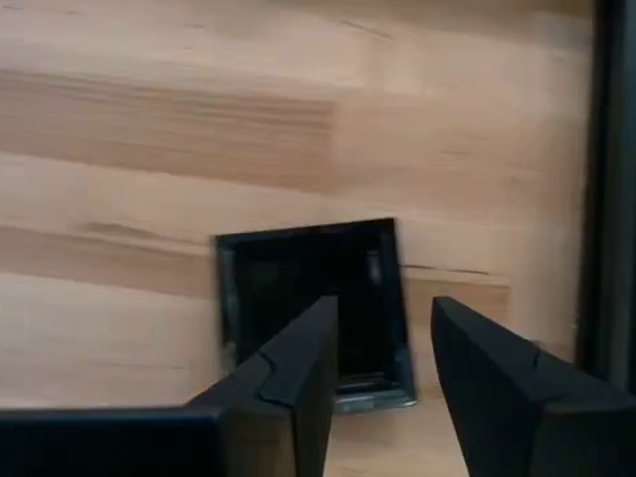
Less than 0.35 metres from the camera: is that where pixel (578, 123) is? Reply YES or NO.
YES.
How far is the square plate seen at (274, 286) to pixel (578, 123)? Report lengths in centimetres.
The direct distance between the square plate seen at (274, 286) and pixel (578, 123) works out to 14.4 centimetres.
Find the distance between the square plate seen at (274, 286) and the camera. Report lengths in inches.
Looking through the camera, the square plate seen at (274, 286) is about 5.9 inches away.
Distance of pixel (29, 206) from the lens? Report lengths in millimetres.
Measured from the camera, pixel (29, 206) is 177 millimetres away.
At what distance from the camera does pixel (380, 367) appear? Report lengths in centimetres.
Relative to the camera, pixel (380, 367) sits at a depth of 14.7 centimetres.
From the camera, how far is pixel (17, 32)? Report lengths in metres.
The z-distance from the camera to pixel (17, 32) is 0.182 metres.
